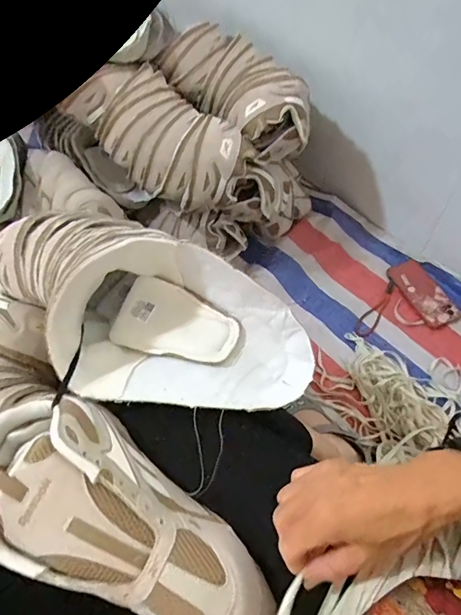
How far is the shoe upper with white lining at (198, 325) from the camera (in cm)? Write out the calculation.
Edges: (45, 326), (310, 343)
True size ≈ 26.0 cm
Size in pixels = √((310 − 45)² + (343 − 326)²) = 266 px
Focal length ≈ 420 px
Distance from the camera = focal length × true size ÷ size in pixels = 420 × 26.0 ÷ 266 = 41.1 cm
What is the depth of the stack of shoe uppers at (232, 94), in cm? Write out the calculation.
Edges: (170, 43), (307, 140)
True size ≈ 32.3 cm
Size in pixels = √((307 − 170)² + (140 − 43)²) = 168 px
Distance from the camera = focal length × true size ÷ size in pixels = 420 × 32.3 ÷ 168 = 80.7 cm
